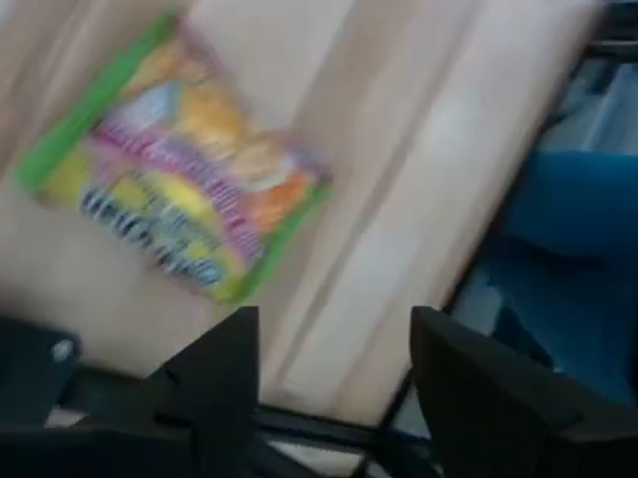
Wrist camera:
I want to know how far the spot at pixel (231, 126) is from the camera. Approx. 26.5 cm.
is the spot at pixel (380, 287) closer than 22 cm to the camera No.
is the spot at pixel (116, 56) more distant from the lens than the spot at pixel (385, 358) No.
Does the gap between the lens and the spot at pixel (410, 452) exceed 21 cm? Yes.
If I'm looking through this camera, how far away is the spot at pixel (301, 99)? Approx. 32.3 cm.
